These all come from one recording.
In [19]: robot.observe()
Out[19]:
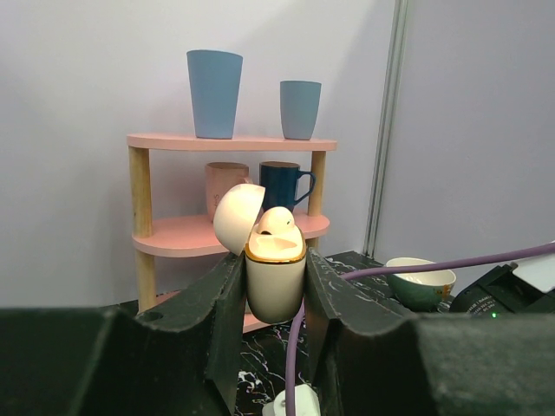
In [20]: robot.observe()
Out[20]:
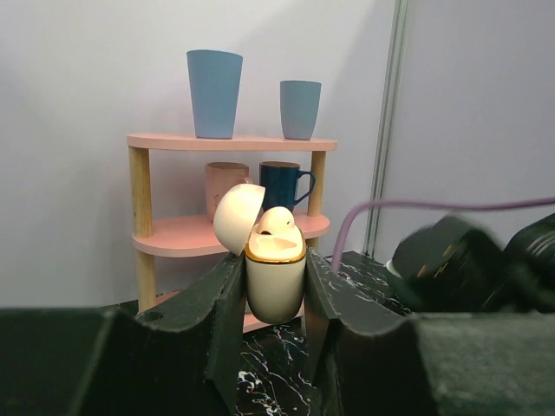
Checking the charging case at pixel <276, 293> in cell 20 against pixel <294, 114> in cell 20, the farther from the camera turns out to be pixel <294, 114> in cell 20.
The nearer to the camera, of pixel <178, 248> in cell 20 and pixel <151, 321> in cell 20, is pixel <151, 321> in cell 20.
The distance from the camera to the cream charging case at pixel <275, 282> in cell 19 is 11.5 cm.
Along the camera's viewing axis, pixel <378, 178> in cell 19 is 105.6 cm out.
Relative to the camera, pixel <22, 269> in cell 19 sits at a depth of 60.4 cm.
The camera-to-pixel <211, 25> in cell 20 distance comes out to 67.6 cm.
